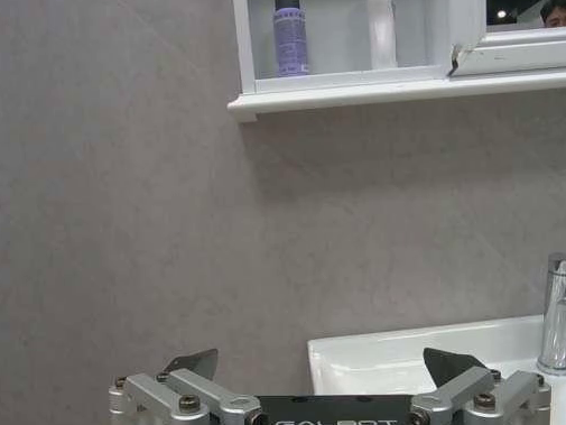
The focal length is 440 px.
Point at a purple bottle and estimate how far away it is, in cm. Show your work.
Location: (290, 34)
Edge pixels: (275, 32), (305, 30)
Size in the image = √((305 − 275)² + (32 − 30)²) = 30 px
Actual size ≈ 4.1 cm
Depth = focal length × actual size ÷ size in the image = 440 × 4.1 ÷ 30 = 60.1 cm
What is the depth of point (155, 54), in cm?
66.3
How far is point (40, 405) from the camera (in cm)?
75.7
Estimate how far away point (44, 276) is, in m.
0.717
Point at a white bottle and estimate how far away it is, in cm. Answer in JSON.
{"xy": [388, 59], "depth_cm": 60.8}
